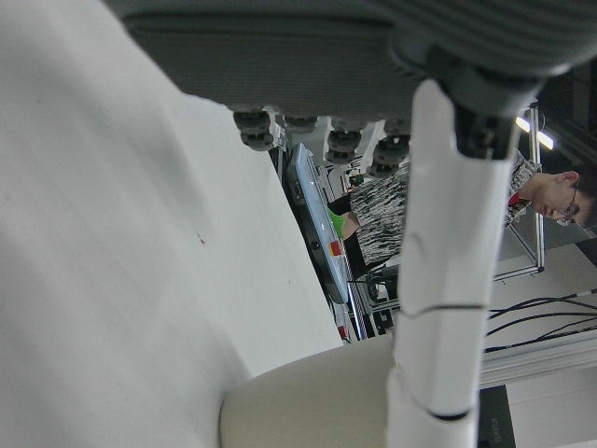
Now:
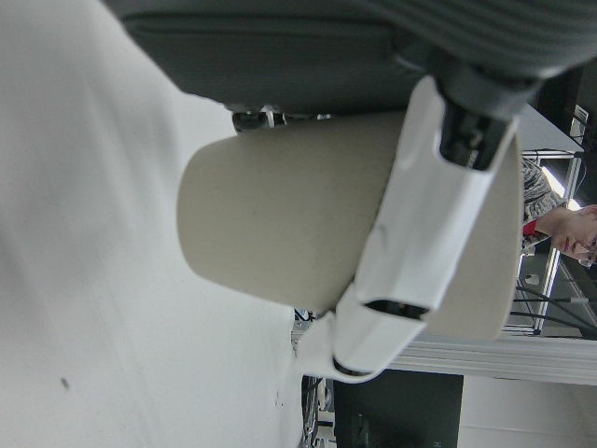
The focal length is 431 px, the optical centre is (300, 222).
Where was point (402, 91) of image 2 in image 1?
on the gripper
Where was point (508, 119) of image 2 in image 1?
on the gripper
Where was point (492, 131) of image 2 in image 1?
on the gripper
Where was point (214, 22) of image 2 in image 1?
on the gripper
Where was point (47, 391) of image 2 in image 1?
out of view
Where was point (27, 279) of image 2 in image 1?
out of view
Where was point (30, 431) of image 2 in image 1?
out of view
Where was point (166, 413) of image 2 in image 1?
out of view
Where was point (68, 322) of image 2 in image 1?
out of view
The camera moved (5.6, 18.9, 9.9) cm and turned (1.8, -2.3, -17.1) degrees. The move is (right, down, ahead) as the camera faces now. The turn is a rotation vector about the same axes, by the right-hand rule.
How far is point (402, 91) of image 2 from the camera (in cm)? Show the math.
Same point in image 1: it moves with the camera, so can't triangulate
Depth by eye: about 9.7 cm
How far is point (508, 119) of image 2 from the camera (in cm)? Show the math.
Same point in image 1: it moves with the camera, so can't triangulate
Depth by eye: about 7.4 cm
